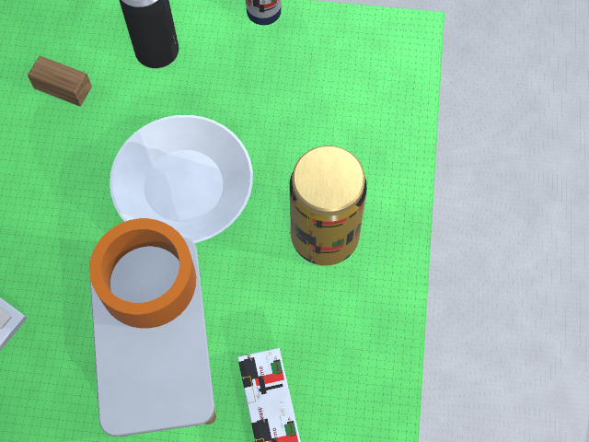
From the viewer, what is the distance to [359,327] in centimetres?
102.7

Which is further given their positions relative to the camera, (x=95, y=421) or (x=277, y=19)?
(x=277, y=19)

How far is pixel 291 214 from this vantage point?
0.984m

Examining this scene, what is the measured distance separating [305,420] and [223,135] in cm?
33.2

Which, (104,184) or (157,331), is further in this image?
(104,184)

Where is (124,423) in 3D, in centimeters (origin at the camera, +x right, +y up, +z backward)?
(-16.3, -19.4, -92.3)

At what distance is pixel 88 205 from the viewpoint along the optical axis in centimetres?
108.3

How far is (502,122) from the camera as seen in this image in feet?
6.695

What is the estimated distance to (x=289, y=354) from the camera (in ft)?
3.334

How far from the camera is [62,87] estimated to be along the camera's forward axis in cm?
110.3

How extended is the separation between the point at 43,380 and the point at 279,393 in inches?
9.91

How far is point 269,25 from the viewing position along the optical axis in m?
1.172

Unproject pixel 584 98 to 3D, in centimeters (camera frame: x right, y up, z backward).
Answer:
(62.3, 26.4, -206.1)

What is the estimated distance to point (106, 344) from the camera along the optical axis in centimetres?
95.2

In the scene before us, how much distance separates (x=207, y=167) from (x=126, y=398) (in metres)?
0.292

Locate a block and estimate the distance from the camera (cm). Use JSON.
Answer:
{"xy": [60, 80], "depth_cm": 110.6}

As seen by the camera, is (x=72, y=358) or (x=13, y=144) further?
(x=13, y=144)

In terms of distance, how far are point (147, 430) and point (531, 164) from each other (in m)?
1.294
